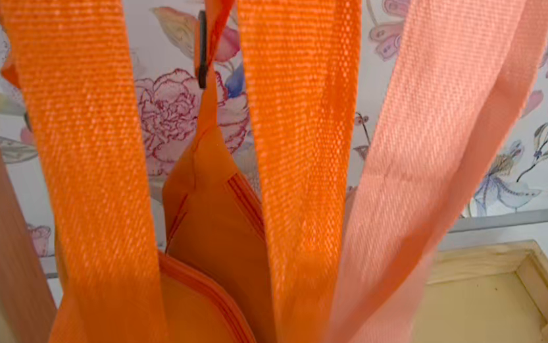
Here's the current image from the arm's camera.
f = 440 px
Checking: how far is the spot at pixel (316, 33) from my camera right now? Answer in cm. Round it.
10 centimetres
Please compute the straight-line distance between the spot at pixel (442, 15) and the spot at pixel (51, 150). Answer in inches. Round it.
4 inches
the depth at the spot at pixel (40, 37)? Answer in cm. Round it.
10 centimetres
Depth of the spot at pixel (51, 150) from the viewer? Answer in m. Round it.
0.11 metres
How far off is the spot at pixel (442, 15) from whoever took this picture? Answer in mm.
130 millimetres
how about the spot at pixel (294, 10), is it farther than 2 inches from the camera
Yes
